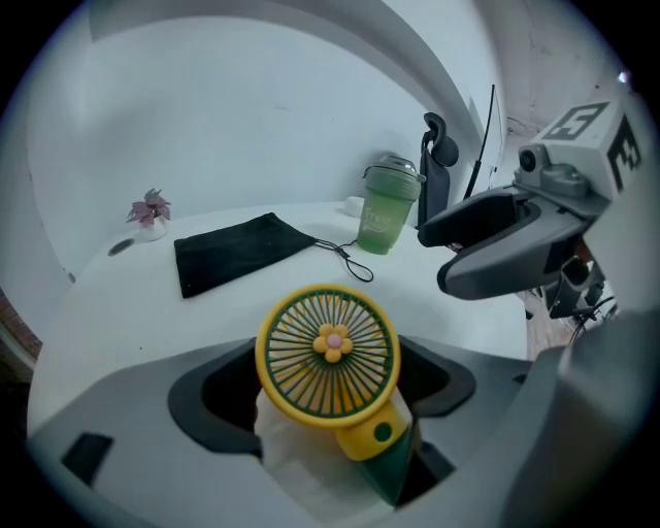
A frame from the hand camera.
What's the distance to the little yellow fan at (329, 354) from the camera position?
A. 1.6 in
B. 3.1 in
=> B
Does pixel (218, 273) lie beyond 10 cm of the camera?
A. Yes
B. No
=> A
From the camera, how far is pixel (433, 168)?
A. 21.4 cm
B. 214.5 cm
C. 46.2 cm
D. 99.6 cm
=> C
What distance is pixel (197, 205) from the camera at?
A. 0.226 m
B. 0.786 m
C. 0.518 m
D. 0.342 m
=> D
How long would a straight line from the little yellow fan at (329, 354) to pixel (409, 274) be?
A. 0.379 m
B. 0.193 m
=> B
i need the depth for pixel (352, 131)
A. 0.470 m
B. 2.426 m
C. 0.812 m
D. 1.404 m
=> A
